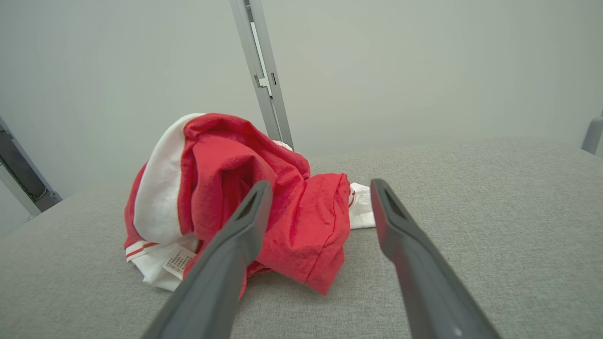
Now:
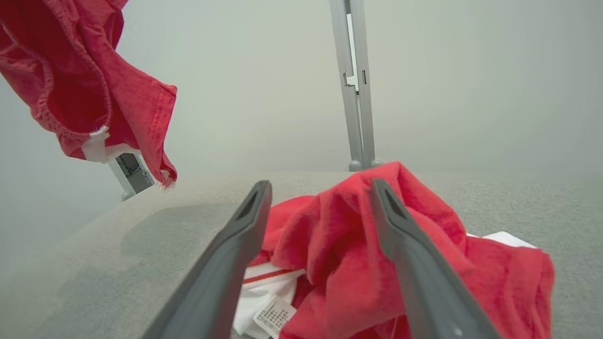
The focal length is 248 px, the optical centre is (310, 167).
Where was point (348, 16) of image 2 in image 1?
[252, 24]
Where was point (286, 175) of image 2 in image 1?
hidden
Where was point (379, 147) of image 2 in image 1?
[296, 141]
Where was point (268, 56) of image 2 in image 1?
[180, 61]
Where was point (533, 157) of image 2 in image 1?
[414, 137]
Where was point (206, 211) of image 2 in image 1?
[123, 210]
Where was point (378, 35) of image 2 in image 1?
[280, 42]
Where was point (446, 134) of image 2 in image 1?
[348, 125]
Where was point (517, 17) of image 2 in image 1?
[387, 27]
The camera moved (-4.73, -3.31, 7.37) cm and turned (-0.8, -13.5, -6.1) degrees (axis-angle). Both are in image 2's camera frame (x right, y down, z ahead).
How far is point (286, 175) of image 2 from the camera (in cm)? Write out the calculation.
Match in image 1: hidden, so can't triangulate
Depth by eye ≈ 47.9 cm
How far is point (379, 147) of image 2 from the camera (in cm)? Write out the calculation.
Match in image 1: (296, 141)
Lens distortion: small
Without the rotation = (296, 141) rotated by (0.8, 13.5, 6.1) degrees = (358, 139)
Disparity in x = 358 - 379 = -21 px
Pixels from centre = 358 - 310 = 48 px
Depth = (focal length · move right - pixels from centre · move ahead) / disparity = (248 · (-4.73) - 48 · 7.37) / (-21) = (-1173.04 - 353.76) / (-21) = -1526.8 / (-21) = 72.7 cm
